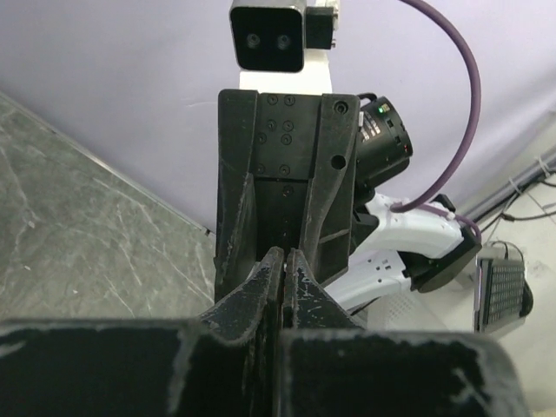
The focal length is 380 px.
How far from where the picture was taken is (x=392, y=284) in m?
0.518

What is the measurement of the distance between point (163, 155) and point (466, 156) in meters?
0.619

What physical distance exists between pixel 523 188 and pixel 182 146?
665 mm

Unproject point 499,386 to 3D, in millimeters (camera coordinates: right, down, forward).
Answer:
(18, 15, 30)

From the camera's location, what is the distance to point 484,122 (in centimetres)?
70.1

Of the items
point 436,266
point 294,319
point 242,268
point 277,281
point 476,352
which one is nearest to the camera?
point 476,352

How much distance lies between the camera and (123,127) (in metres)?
0.754

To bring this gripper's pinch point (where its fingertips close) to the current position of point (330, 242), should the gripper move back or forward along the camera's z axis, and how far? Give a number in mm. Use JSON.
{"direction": "forward", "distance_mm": 60}

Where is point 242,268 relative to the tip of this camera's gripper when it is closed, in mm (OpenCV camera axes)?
(-20, 9, 25)

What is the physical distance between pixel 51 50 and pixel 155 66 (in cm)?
18.9

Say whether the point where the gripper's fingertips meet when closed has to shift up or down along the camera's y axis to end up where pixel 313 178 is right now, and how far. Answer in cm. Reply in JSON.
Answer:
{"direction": "up", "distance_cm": 3.4}

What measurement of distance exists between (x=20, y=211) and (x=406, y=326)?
2.703 feet

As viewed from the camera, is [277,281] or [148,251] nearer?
[277,281]

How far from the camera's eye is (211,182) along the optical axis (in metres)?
0.796

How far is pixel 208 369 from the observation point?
38 millimetres

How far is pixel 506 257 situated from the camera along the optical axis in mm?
771

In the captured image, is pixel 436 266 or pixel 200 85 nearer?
pixel 436 266

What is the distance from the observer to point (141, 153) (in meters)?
0.781

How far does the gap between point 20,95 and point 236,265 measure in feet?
2.586

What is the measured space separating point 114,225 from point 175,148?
19.5cm

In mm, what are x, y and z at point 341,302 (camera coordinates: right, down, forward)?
(92, 135, 530)

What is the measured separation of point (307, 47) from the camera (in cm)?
22.3

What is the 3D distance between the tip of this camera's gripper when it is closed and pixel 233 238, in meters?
0.034

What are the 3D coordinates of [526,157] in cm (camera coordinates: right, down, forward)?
(51.3, -10.5, 73.5)

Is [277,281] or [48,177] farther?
[48,177]

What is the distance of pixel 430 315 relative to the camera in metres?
1.029

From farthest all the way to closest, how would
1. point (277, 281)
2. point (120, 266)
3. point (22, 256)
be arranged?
point (120, 266) → point (22, 256) → point (277, 281)
